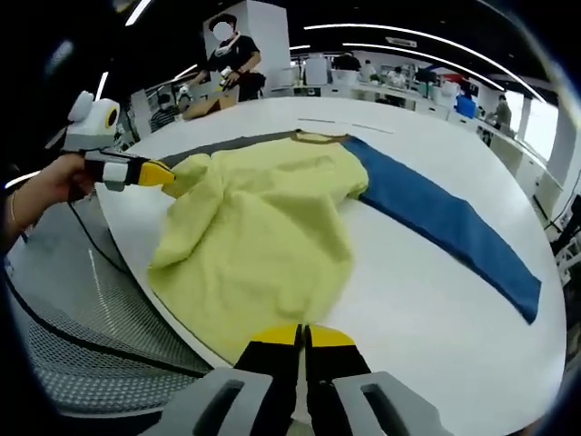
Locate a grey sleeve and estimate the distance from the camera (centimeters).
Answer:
[228, 143], 42.9 centimeters

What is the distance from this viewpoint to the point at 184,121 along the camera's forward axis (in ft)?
3.370

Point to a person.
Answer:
[231, 54]

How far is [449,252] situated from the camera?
15.9cm

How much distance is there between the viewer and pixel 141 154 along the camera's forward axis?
622 millimetres

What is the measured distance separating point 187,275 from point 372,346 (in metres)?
0.173

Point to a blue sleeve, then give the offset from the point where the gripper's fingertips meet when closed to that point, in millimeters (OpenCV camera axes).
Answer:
(445, 222), offset (167, -68, 56)

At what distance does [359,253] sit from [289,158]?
200 millimetres

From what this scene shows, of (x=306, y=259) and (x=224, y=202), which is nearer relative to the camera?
(x=306, y=259)

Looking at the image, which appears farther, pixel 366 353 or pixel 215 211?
pixel 215 211

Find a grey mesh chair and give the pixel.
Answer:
(73, 336)

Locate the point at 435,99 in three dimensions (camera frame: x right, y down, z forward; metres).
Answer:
(1.508, -1.477, 1.315)

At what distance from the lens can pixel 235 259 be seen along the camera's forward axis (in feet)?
0.549

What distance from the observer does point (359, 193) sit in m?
0.227

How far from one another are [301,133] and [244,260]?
0.358 meters

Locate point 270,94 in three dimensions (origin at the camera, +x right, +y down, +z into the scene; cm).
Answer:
(-40.7, -209.0, 230.9)

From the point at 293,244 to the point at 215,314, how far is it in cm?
9.0

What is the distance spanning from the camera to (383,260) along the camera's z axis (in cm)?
16.2

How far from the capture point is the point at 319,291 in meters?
0.138

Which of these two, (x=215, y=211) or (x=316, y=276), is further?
(x=215, y=211)

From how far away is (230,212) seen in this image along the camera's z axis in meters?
0.209
